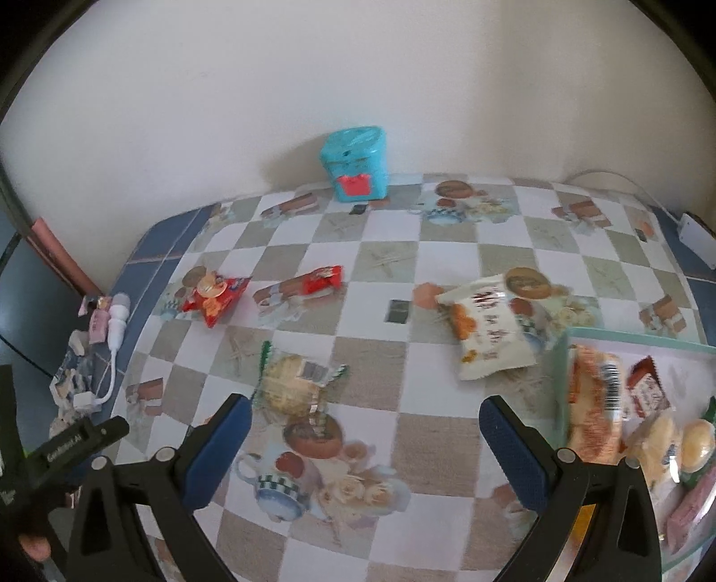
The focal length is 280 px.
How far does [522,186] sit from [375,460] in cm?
39.0

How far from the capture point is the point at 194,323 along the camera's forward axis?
30.4cm

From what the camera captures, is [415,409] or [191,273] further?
[191,273]

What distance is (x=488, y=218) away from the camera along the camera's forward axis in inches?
11.80

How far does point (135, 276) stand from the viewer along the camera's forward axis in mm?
422

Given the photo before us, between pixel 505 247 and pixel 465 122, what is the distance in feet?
0.634

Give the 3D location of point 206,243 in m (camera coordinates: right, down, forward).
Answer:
(-0.266, -0.122, 0.401)

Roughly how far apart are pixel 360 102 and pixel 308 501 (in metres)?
0.458

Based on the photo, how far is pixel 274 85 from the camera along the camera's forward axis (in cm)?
28.2

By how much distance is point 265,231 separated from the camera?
1.231 feet

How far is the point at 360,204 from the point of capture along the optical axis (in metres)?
0.362

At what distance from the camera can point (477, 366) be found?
7.77 inches

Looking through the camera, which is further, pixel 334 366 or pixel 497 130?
pixel 497 130

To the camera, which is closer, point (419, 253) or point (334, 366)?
point (334, 366)

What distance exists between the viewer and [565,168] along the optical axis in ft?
0.970

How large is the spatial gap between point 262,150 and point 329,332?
346mm

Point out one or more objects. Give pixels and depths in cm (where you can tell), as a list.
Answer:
- white cracker packet (489, 328): 20.6 cm
- clear green-edged rice cake packet (292, 385)
- smaller red packet (319, 278): 27.6 cm
- teal toy box (356, 164): 30.2 cm
- pale green tray (562, 358): 17.5 cm

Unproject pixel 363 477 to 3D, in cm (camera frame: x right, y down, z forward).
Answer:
(0.0, 12.2, 18.2)
